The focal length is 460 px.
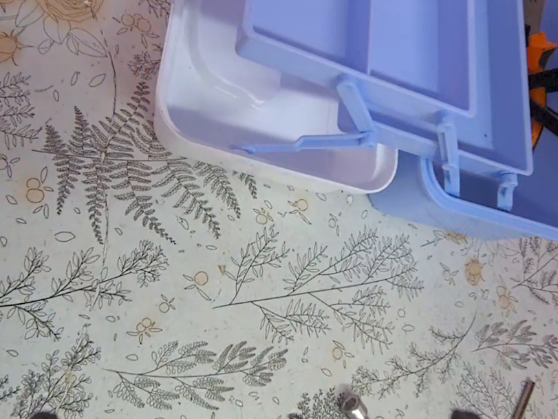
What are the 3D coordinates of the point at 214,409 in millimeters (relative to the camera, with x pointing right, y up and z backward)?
(-39, -109, -282)

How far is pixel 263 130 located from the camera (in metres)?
0.326

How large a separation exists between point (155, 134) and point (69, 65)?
0.215ft

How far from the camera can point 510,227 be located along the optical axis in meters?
0.318

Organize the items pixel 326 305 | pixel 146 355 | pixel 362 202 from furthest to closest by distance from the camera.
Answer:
1. pixel 362 202
2. pixel 326 305
3. pixel 146 355

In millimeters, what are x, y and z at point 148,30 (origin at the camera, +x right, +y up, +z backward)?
(-89, 113, -298)

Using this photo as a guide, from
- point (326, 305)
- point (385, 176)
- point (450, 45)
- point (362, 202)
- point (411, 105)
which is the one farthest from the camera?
point (362, 202)

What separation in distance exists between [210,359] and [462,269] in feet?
0.722

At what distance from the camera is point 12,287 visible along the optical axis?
0.243 metres

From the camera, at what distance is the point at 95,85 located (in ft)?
0.909

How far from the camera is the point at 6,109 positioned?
253 millimetres

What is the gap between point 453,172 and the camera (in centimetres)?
27.3

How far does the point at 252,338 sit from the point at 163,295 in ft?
0.206

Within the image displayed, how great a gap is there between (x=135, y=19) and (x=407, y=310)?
27.5 cm

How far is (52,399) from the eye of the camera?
9.62 inches

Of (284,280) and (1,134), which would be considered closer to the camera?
(1,134)

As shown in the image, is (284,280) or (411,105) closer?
(411,105)

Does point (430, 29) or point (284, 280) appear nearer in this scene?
point (430, 29)

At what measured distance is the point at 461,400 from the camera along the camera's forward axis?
0.366m

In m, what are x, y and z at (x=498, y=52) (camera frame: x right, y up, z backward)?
(0.148, 0.100, -0.314)

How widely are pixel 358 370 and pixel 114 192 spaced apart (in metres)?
0.198

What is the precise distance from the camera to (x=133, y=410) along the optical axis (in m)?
0.261

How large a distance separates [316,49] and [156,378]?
0.625 ft
